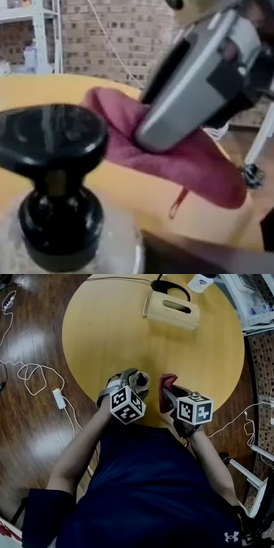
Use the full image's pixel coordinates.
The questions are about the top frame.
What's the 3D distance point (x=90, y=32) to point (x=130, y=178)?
The 3D distance between point (x=90, y=32) and point (x=130, y=178) comes to 140 cm.
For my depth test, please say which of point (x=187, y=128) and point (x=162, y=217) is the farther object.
Looking at point (x=187, y=128) and point (x=162, y=217), the one further back is point (x=162, y=217).
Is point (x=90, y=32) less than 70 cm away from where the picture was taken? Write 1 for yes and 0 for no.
0
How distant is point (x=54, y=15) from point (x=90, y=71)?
Straight-line distance, point (x=90, y=71) to point (x=54, y=15): 52 cm.
